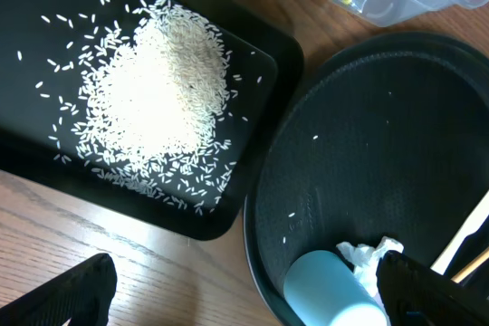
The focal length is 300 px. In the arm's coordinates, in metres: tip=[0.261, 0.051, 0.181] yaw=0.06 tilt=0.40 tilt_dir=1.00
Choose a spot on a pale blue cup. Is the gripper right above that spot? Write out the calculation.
Pale blue cup: pixel (329, 299)
Where the gripper would land: (197, 172)
Gap right in the image ≈ 0.099 m
Gap up in the image ≈ -0.096 m
Image right, in the arm's axes = (cos(yaw), sin(yaw)) = (cos(0.06), sin(0.06)) = (0.998, 0.060)
Image up, in the arm's axes = (-sin(yaw), cos(yaw)) = (-0.060, 0.998)
Move = gap right * image right + gap up * image up = 0.099 * (0.998, 0.060) + (-0.096) * (-0.060, 0.998) = (0.105, -0.090) m
Goal = tip + move = (0.261, 0.051) + (0.105, -0.090) = (0.366, -0.039) m
Distance to move = sqrt(0.105^2 + (-0.090)^2) = 0.138 m
Lined up (within 0.02 m)? 0.138 >= 0.02, so no
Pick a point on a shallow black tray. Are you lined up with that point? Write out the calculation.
Shallow black tray: pixel (6, 118)
Where the gripper would land: (197, 172)
Gap right in the image ≈ -0.152 m
Gap up in the image ≈ 0.049 m
Image right, in the arm's axes = (cos(yaw), sin(yaw)) = (cos(0.06), sin(0.06)) = (0.998, 0.060)
Image up, in the arm's axes = (-sin(yaw), cos(yaw)) = (-0.060, 0.998)
Move = gap right * image right + gap up * image up = -0.152 * (0.998, 0.060) + 0.049 * (-0.060, 0.998) = (-0.155, 0.040) m
Goal = tip + move = (0.261, 0.051) + (-0.155, 0.040) = (0.106, 0.091) m
Distance to move = sqrt((-0.155)^2 + 0.040^2) = 0.160 m
Lined up (within 0.02 m)? 0.160 >= 0.02, so no
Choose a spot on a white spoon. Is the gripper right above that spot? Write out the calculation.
White spoon: pixel (479, 214)
Where the gripper would land: (197, 172)
Gap right in the image ≈ 0.341 m
Gap up in the image ≈ -0.062 m
Image right, in the arm's axes = (cos(yaw), sin(yaw)) = (cos(0.06), sin(0.06)) = (0.998, 0.060)
Image up, in the arm's axes = (-sin(yaw), cos(yaw)) = (-0.060, 0.998)
Move = gap right * image right + gap up * image up = 0.341 * (0.998, 0.060) + (-0.062) * (-0.060, 0.998) = (0.344, -0.041) m
Goal = tip + move = (0.261, 0.051) + (0.344, -0.041) = (0.605, 0.010) m
Distance to move = sqrt(0.344^2 + (-0.041)^2) = 0.346 m
Lined up (within 0.02 m)? 0.346 >= 0.02, so no
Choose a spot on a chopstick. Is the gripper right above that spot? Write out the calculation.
Chopstick: pixel (469, 266)
Where the gripper would land: (197, 172)
Gap right in the image ≈ 0.326 m
Gap up in the image ≈ -0.125 m
Image right, in the arm's axes = (cos(yaw), sin(yaw)) = (cos(0.06), sin(0.06)) = (0.998, 0.060)
Image up, in the arm's axes = (-sin(yaw), cos(yaw)) = (-0.060, 0.998)
Move = gap right * image right + gap up * image up = 0.326 * (0.998, 0.060) + (-0.125) * (-0.060, 0.998) = (0.333, -0.105) m
Goal = tip + move = (0.261, 0.051) + (0.333, -0.105) = (0.594, -0.054) m
Distance to move = sqrt(0.333^2 + (-0.105)^2) = 0.349 m
Lined up (within 0.02 m)? 0.349 >= 0.02, so no
